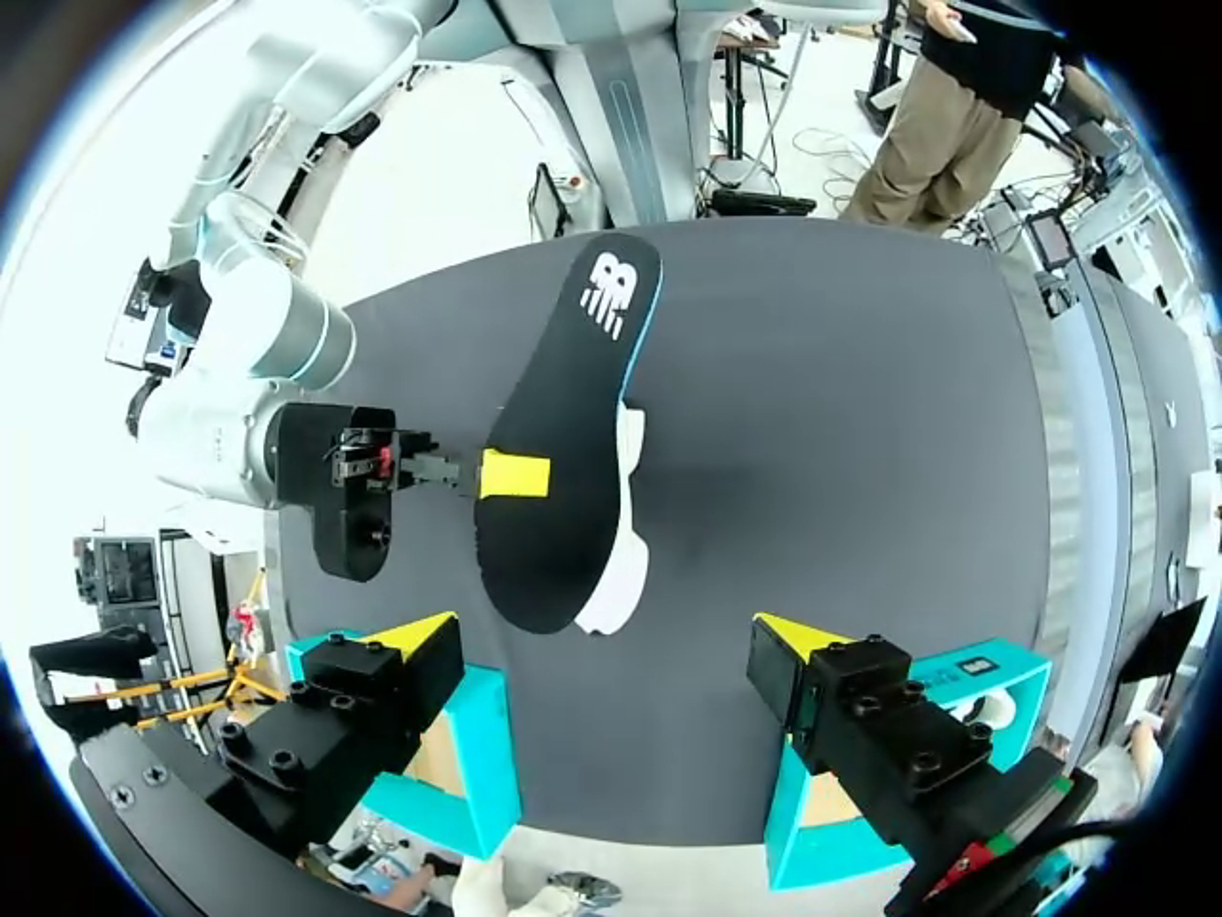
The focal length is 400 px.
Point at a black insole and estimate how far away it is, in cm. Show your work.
Location: (545, 549)
Endpoints: (499, 419), (615, 440)
Span in pixels = √((615 − 499)² + (440 − 419)²) = 118 px
Actual span ≈ 6.9 cm
Distance = focal length × actual span ÷ span in pixels = 400 × 6.9 ÷ 118 = 23.4 cm
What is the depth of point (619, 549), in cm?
42.5
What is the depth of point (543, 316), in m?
0.553
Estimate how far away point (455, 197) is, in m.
1.637
